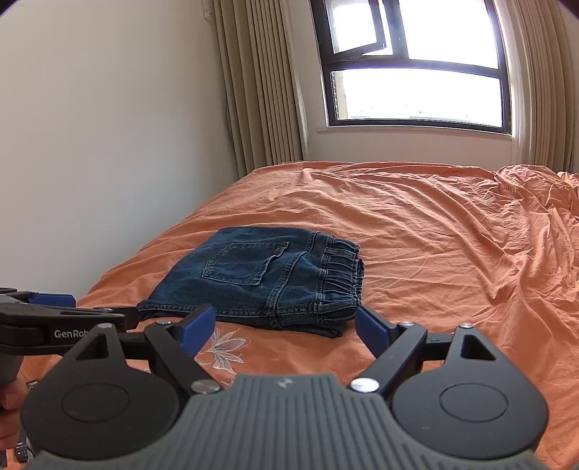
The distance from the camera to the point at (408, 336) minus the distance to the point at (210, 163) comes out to -152.0 cm.
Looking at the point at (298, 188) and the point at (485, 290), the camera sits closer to the point at (485, 290).
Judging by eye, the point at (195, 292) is 38.4 cm from the camera.
